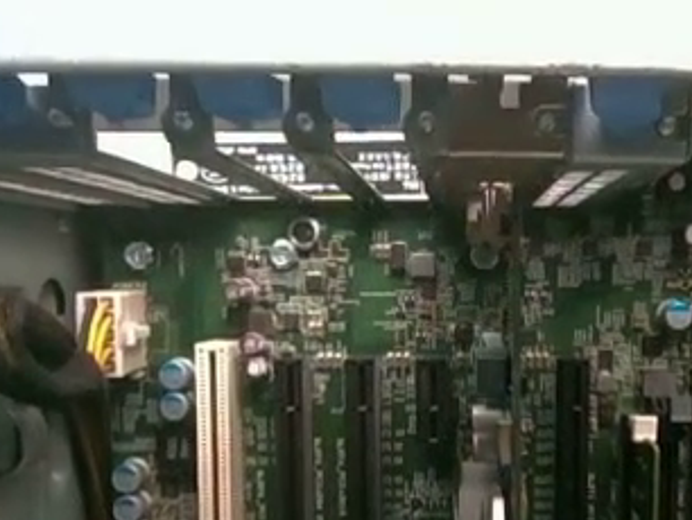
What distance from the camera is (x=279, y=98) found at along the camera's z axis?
15.1cm

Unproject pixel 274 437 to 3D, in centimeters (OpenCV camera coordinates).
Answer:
(-2.1, 5.2, 26.4)

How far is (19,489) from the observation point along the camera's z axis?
23.6 cm

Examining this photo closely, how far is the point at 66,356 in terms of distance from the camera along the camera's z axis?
23.4 cm

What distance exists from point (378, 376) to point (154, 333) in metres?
0.07

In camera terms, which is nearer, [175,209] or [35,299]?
[35,299]

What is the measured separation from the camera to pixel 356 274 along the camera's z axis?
26.5 centimetres

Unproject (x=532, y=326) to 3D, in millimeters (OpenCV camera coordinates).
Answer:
(55, 19, 257)

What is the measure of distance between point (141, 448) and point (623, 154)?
0.582 feet

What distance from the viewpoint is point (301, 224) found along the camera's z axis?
0.27m

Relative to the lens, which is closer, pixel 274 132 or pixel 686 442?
pixel 274 132

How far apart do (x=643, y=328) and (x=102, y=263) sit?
0.16 metres

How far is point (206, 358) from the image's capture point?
0.26m

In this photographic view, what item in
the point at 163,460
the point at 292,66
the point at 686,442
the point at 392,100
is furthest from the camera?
the point at 163,460

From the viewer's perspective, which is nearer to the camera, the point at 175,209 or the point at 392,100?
the point at 392,100

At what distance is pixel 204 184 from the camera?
8.91 inches

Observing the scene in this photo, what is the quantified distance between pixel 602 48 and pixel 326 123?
0.188 ft

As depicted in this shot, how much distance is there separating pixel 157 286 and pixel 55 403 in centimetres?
6.3

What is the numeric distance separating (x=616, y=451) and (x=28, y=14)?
19.7cm

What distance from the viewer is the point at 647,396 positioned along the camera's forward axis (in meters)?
0.25

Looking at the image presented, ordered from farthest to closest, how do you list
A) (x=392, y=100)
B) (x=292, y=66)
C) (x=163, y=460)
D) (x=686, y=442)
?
(x=163, y=460), (x=686, y=442), (x=392, y=100), (x=292, y=66)

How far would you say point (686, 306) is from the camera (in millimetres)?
245

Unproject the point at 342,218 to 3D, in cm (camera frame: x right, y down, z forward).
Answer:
(0.0, -1.2, 26.5)
